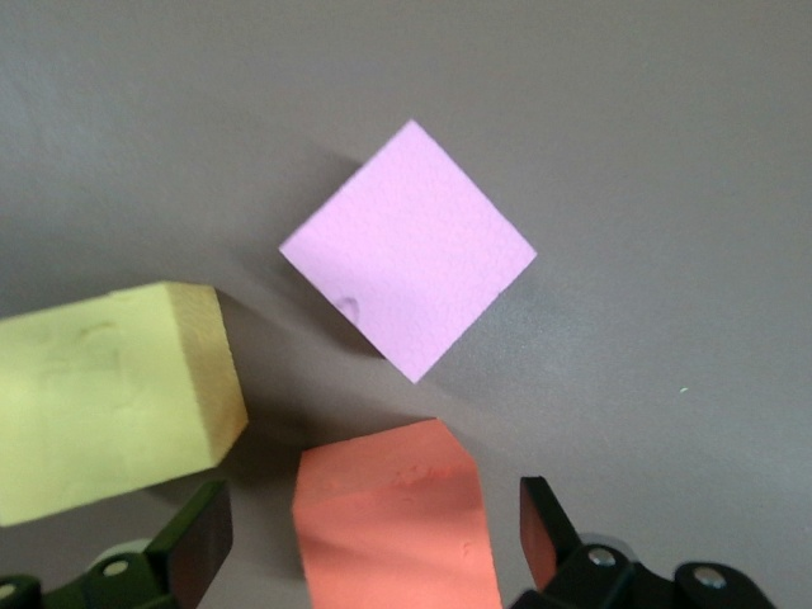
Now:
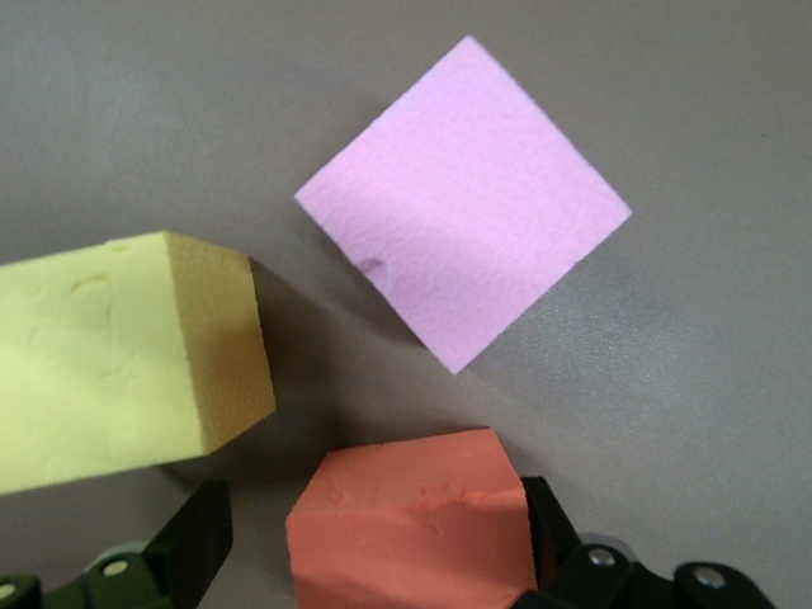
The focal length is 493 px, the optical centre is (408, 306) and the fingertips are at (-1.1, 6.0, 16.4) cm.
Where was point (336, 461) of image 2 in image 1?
[313, 458]
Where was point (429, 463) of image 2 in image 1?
[394, 451]
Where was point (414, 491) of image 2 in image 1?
[390, 474]
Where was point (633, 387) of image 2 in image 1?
[541, 376]
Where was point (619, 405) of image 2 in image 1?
[531, 391]
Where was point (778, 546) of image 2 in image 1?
[646, 485]
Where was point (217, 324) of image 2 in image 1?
[204, 354]
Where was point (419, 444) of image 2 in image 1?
[380, 437]
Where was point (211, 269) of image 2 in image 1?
[195, 306]
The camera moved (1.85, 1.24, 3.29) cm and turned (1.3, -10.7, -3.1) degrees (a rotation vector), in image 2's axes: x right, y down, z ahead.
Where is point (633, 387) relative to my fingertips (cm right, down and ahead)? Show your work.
Same point in image 1: (541, 376)
Lens distortion: small
With the camera's turn undone = (541, 376) rotated by (-1.3, 10.7, 3.1) degrees = (642, 403)
Parallax in y = 403 − 387 = 16 px
Pixels from centre = 403 − 306 = 97 px
Depth = (focal length × move down − pixels from centre × move ahead) ÷ parallax = (493 × 1.24 − 97 × 3.29) ÷ 16 = (611.32 − 319.13) ÷ 16 = 292.19 ÷ 16 = 18.3 cm
Right of the camera = (x − centre x) × depth ÷ focal length = (633 − 408) × 18.3 ÷ 493 = 8.4 cm
Down from the camera = (y − centre y) × depth ÷ focal length = (387 − 306) × 18.3 ÷ 493 = 3.0 cm
Offset = (right, down, depth) − fingertips = (8.4, 3.0, 18.3) − (-1.1, 6.0, 16.4) = (9.5, -3.0, 1.9) cm
Between the fingers? no
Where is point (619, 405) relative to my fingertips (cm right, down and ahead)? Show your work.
Same point in image 1: (531, 391)
Lens distortion: small
With the camera's turn undone = (531, 391) rotated by (-1.3, 10.7, 3.1) degrees = (630, 418)
Parallax in y = 418 − 405 = 13 px
Pixels from centre = 418 − 306 = 112 px
Depth = (focal length × move down − pixels from centre × move ahead) ÷ parallax = (493 × 1.24 − 112 × 3.29) ÷ 13 = (611.32 − 368.48) ÷ 13 = 242.84 ÷ 13 = 18.7 cm
Right of the camera = (x − centre x) × depth ÷ focal length = (619 − 408) × 18.7 ÷ 493 = 8.0 cm
Down from the camera = (y − centre y) × depth ÷ focal length = (405 − 306) × 18.7 ÷ 493 = 3.8 cm
Offset = (right, down, depth) − fingertips = (8.0, 3.8, 18.7) − (-1.1, 6.0, 16.4) = (9.1, -2.2, 2.3) cm
Between the fingers? no
